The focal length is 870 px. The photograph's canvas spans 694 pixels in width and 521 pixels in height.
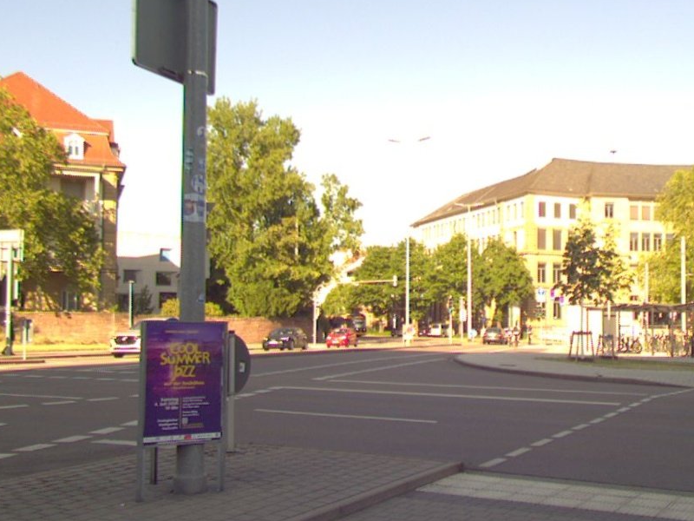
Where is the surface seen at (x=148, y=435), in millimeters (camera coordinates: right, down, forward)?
(-2413, 2105, 10858)

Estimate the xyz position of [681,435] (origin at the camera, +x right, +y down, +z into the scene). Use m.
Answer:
(3.99, 2.03, 9.95)

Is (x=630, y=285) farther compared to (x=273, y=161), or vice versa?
(x=273, y=161)

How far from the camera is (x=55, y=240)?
6469cm

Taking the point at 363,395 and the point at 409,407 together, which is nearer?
the point at 409,407

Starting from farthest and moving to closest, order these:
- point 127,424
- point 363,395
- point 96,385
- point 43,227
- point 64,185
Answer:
point 64,185, point 43,227, point 96,385, point 363,395, point 127,424

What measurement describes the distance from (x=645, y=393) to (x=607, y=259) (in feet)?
57.4

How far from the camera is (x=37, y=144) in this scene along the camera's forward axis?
6413cm

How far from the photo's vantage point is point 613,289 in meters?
32.2

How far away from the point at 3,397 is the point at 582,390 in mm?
10628

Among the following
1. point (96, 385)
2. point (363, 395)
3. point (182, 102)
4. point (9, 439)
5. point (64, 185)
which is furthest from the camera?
point (64, 185)

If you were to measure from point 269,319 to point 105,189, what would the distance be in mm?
18762

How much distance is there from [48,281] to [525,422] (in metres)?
72.1

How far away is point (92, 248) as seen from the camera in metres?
67.3

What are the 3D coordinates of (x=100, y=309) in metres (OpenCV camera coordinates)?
(-21.62, 4.31, 78.86)

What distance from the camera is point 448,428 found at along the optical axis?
10819mm

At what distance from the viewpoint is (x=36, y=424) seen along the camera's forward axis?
12011 mm

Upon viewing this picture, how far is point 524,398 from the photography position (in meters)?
14.4

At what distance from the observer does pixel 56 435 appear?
35.9 ft

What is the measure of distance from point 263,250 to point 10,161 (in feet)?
73.6

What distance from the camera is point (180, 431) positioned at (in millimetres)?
10951

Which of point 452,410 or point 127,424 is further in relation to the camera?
point 452,410

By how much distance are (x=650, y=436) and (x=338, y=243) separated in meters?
68.4
